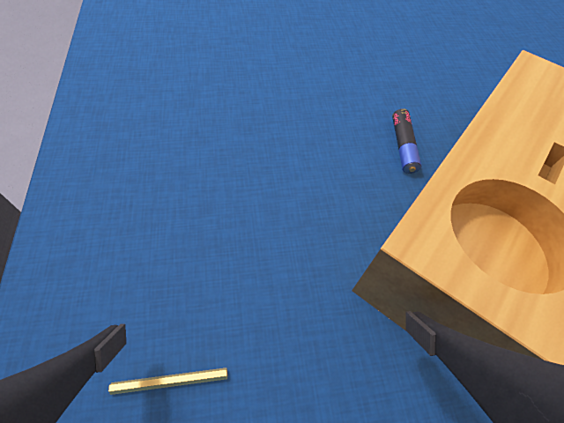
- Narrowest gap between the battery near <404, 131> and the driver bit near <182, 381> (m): 0.141
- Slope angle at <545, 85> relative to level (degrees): 0
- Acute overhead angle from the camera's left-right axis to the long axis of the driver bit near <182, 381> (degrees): 7
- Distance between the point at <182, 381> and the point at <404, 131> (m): 0.176
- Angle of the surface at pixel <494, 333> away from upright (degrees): 0
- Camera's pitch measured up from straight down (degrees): 32
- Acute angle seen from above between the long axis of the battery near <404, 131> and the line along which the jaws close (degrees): 85
